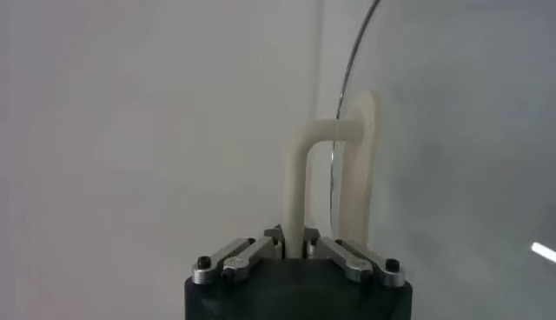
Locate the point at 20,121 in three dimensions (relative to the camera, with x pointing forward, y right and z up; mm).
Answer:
(461, -423, 65)

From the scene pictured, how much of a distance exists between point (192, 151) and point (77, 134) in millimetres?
191

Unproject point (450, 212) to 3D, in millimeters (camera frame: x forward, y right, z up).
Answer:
(213, 129, -38)

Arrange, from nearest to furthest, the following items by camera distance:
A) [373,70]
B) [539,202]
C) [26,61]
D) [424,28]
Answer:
1. [539,202]
2. [424,28]
3. [373,70]
4. [26,61]

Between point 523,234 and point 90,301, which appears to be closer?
point 523,234

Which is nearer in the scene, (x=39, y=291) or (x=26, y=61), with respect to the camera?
(x=26, y=61)

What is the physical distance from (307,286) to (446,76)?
18.5cm

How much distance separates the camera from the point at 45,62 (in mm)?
435

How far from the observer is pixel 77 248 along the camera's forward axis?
55.4 cm

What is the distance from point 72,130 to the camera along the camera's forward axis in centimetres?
47.6

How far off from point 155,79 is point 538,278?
0.500 metres

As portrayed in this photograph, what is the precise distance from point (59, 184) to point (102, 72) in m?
0.222

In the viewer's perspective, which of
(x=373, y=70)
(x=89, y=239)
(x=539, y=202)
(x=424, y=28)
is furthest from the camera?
(x=89, y=239)

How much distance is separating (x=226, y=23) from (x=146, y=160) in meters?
0.270

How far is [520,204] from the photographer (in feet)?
0.529

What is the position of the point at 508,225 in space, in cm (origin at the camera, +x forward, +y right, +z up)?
(16.9, 13.7, -3.8)

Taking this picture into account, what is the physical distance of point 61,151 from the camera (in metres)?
0.486

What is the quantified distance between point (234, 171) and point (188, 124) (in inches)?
4.62

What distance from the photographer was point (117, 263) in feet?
1.880

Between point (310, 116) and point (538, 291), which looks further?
point (310, 116)

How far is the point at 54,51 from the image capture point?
43.2cm

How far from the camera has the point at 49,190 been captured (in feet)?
1.665

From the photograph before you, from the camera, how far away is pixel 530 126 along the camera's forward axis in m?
0.154
